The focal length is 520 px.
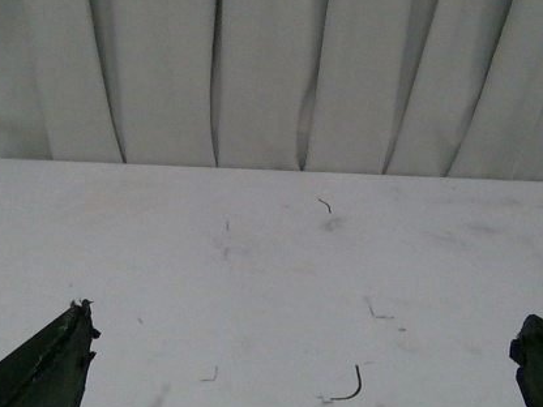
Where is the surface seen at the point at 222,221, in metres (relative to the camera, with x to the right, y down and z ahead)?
(-0.056, 0.020, 0.596)

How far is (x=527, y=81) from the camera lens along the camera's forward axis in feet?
2.007

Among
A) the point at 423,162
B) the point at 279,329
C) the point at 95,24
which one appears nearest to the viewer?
the point at 279,329

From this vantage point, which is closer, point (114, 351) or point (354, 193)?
point (114, 351)

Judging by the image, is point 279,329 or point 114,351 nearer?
point 114,351

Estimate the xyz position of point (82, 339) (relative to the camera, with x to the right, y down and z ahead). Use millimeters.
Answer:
(-35, 25, 94)

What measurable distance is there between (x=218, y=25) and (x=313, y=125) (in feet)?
0.554

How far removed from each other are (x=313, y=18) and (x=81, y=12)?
0.256 meters

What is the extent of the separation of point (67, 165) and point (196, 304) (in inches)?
12.95

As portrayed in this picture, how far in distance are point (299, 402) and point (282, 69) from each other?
0.376 metres

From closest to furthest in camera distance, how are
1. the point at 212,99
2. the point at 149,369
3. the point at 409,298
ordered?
the point at 149,369
the point at 409,298
the point at 212,99

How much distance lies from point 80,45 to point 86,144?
0.462ft

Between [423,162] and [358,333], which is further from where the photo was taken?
[423,162]

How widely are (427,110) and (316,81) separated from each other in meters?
0.143

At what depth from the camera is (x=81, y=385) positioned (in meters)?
0.095

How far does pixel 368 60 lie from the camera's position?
59.9 cm

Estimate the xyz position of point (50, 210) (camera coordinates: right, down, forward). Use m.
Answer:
(-0.257, 0.008, 0.594)

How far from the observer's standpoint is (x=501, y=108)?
639mm

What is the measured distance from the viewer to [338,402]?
395 mm

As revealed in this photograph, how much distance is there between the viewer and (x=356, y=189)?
26.60 inches

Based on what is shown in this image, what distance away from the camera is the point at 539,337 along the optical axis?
0.312 feet

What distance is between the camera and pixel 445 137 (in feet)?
2.221

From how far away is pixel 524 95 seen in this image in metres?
0.624
